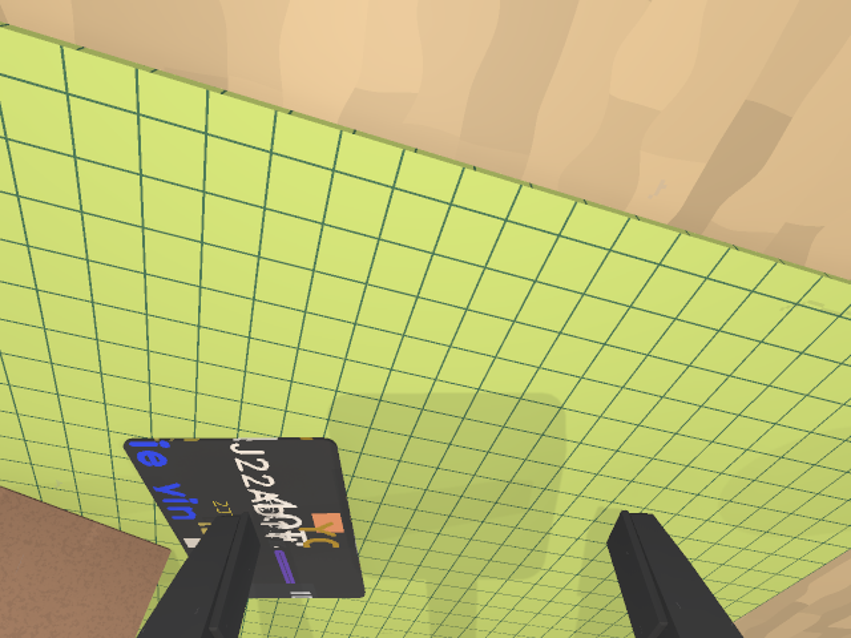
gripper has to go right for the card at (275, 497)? No
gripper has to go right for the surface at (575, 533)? Yes
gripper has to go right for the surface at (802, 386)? Yes
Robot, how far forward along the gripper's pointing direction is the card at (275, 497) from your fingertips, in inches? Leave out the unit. 0.5
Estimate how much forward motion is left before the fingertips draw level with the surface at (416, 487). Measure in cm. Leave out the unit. 1.4
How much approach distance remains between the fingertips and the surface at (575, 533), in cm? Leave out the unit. 1.2
